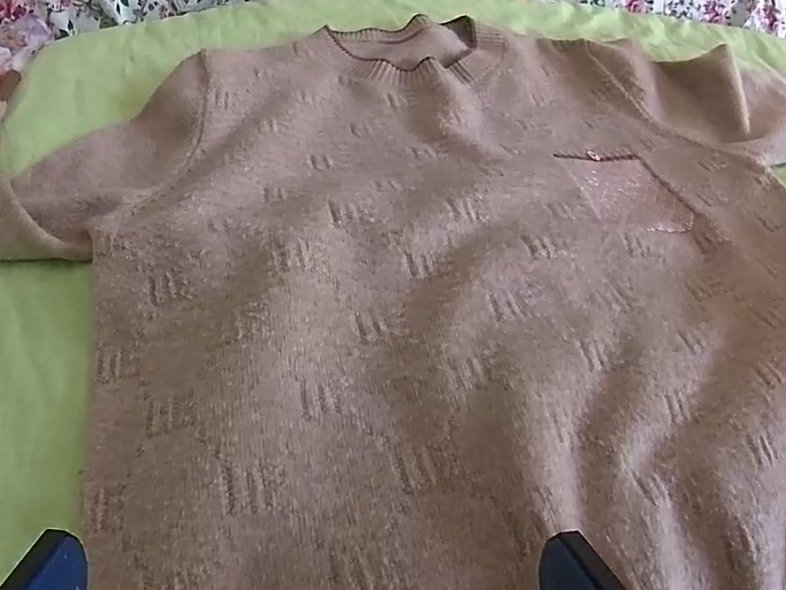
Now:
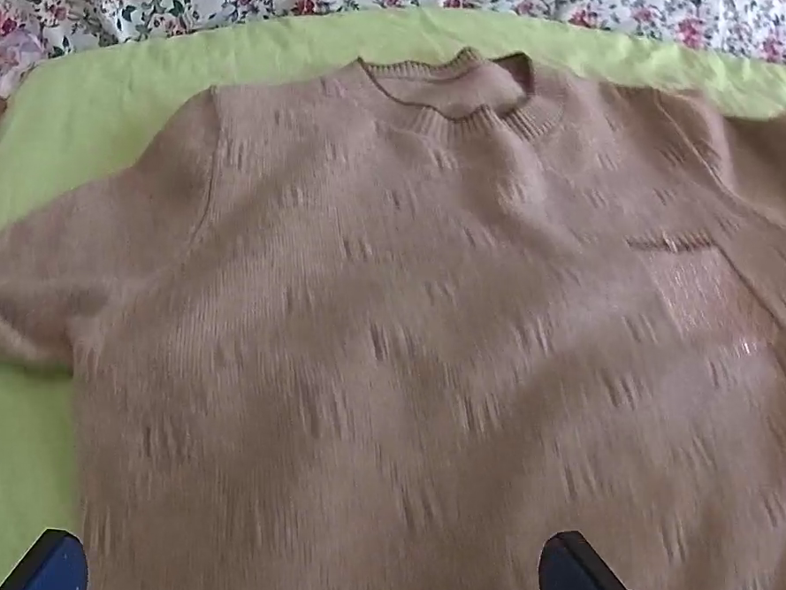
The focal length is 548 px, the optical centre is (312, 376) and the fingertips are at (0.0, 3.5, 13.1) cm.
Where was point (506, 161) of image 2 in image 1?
[447, 97]
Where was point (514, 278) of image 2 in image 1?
[449, 175]
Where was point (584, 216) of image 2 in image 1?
[515, 136]
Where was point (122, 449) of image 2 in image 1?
[132, 298]
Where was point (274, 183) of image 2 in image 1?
[254, 118]
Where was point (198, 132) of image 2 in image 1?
[191, 83]
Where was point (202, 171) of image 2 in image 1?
[194, 112]
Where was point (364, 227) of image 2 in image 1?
[327, 148]
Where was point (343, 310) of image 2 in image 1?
[309, 196]
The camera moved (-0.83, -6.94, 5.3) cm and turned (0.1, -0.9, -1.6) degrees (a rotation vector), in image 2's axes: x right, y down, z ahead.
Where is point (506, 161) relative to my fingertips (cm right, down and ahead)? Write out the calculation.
In image 1: (447, 97)
Lens distortion: too large to triangulate
Depth ≈ 29.9 cm
Right of the camera ≈ 11.7 cm
Down from the camera ≈ -13.0 cm
From the fingertips = (right, down, depth) − fingertips = (11.7, -13.0, 29.9) − (0.0, 3.5, 13.1) = (11.7, -16.5, 16.8) cm
Is that point where the fingertips would close? no
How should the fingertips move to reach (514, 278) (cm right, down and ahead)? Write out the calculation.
In image 1: (449, 175)
Lens distortion: too large to triangulate
Depth ≈ 25.1 cm
Right of the camera ≈ 9.8 cm
Down from the camera ≈ -4.8 cm
From the fingertips = (right, down, depth) − fingertips = (9.8, -4.8, 25.1) − (0.0, 3.5, 13.1) = (9.8, -8.3, 12.0) cm
Is that point where the fingertips would close? no
